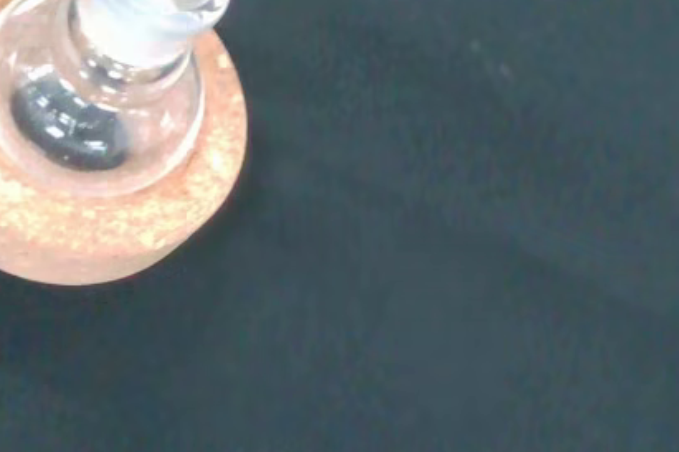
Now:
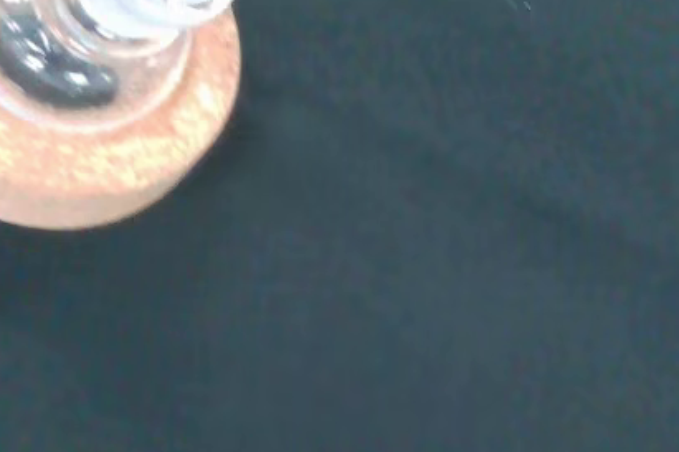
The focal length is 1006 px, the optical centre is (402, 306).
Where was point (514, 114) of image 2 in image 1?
[495, 171]
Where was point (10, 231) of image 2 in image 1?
[28, 289]
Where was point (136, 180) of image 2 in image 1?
[154, 242]
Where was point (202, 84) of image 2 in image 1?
[213, 151]
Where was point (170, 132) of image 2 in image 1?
[185, 196]
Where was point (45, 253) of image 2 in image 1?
[61, 308]
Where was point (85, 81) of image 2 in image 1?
[105, 148]
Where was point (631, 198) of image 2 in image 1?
[604, 249]
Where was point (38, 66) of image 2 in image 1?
[62, 135]
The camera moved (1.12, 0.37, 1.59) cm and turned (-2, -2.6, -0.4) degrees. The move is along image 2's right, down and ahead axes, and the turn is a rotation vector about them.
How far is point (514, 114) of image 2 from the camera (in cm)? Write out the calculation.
In image 1: (495, 171)
Lens distortion: small
Without the rotation = (495, 171) rotated by (2, 2.6, 0.4) degrees = (543, 135)
Shift in x = 543 - 514 = 29 px
Pixels from centre = 543 - 402 = 141 px
Depth = (focal length * move right - pixels from centre * move ahead) / shift = (1006 * 1.12 - 141 * 1.59) / 29 = (1126.72 - 224.19) / 29 = 902.53 / 29 = 31.1 cm
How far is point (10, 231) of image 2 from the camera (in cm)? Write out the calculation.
In image 1: (28, 289)
Lens distortion: small
Without the rotation = (28, 289) rotated by (2, 2.6, 0.4) degrees = (79, 252)
Shift in x = 79 - 10 = 69 px
Pixels from centre = 79 - 402 = -323 px
Depth = (focal length * move right - pixels from centre * move ahead) / shift = (1006 * 1.12 - (-323) * 1.59) / 69 = (1126.72 - (-513.57)) / 69 = 1640.29 / 69 = 23.8 cm
